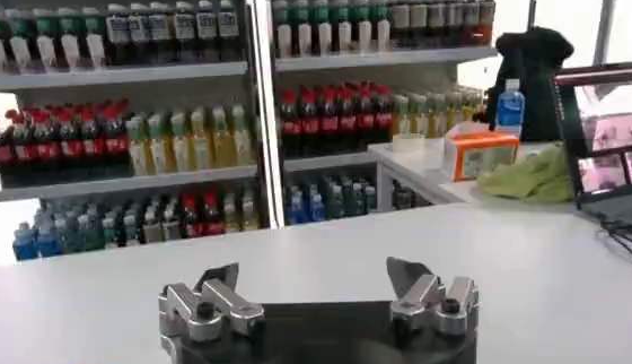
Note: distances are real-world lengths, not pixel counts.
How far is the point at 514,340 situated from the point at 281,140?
1.00 metres

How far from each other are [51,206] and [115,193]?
0.26m

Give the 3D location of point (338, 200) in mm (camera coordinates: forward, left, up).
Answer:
(1437, -83, -72)

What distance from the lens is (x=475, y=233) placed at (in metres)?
0.59

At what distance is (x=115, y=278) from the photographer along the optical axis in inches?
19.76

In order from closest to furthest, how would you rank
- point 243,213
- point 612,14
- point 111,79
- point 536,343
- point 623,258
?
1. point 536,343
2. point 623,258
3. point 111,79
4. point 243,213
5. point 612,14

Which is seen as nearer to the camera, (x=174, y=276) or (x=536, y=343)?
(x=536, y=343)

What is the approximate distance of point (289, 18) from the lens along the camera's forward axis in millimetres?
1320

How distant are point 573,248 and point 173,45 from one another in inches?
49.64

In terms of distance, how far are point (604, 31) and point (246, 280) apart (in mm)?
2649

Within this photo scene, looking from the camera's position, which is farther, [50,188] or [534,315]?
[50,188]

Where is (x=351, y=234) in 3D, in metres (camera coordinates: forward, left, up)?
(0.606, -0.057, -0.085)

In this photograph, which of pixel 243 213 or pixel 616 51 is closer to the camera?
pixel 243 213

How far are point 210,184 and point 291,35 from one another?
0.66m

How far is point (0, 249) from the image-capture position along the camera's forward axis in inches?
72.85

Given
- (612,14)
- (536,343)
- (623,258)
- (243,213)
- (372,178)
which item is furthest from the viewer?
(612,14)

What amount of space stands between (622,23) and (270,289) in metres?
2.69

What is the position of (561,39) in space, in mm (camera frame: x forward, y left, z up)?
(1292, -835, 485)

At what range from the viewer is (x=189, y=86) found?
5.214 feet

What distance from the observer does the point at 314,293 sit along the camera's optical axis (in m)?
0.45

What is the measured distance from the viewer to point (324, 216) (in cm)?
145.6

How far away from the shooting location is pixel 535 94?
1.18 meters

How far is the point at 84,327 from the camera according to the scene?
0.40 m
